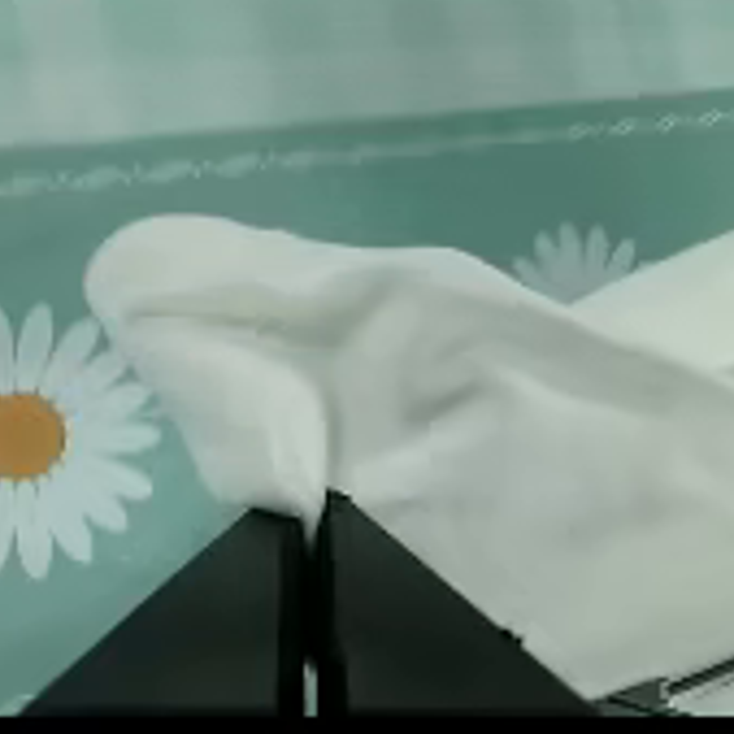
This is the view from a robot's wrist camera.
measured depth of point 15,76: 46.8 centimeters
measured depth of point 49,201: 46.1 centimeters
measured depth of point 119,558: 44.1 centimeters
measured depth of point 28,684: 42.2 centimeters
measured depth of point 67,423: 44.3 centimeters
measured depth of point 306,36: 53.7 centimeters
